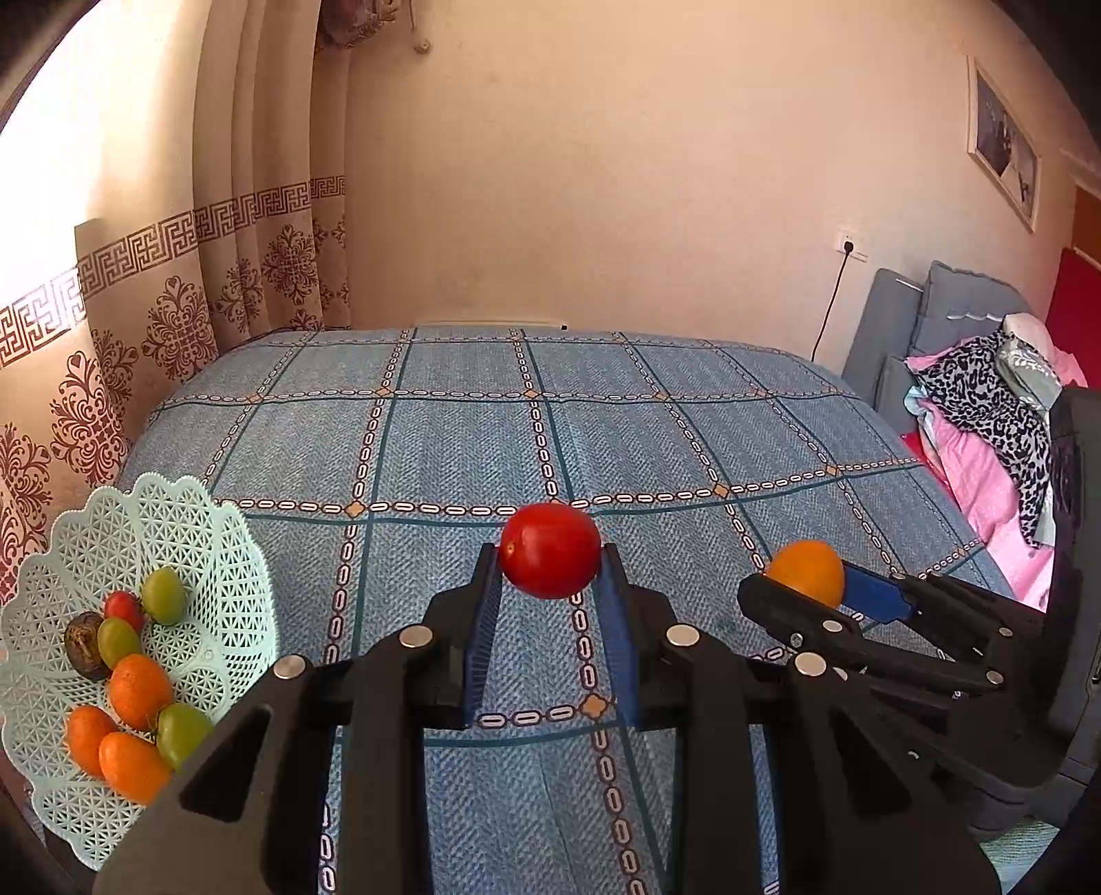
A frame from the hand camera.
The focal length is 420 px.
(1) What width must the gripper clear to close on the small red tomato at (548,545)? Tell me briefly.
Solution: 3 centimetres wide.
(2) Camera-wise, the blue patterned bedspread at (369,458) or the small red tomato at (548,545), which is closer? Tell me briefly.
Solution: The closer one is the small red tomato.
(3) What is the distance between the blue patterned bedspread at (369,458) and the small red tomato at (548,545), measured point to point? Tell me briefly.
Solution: 21 centimetres
